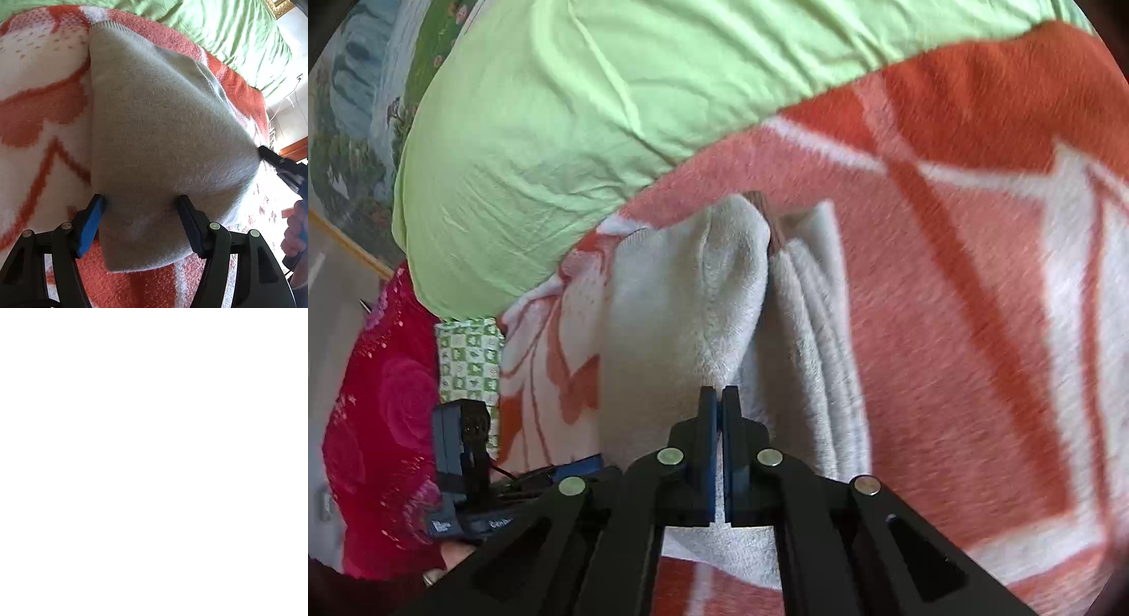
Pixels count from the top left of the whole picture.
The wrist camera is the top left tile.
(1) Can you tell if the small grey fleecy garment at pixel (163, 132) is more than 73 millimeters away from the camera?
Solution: Yes.
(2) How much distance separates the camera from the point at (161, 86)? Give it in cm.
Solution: 14.0 centimeters.
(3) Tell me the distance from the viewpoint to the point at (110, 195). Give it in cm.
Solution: 11.8 centimeters.
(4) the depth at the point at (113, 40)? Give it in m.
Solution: 0.147 meters.
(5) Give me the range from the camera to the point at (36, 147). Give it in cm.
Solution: 12.1 centimeters.
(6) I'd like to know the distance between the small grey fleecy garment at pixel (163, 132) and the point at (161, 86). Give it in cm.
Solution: 5.1 centimeters.
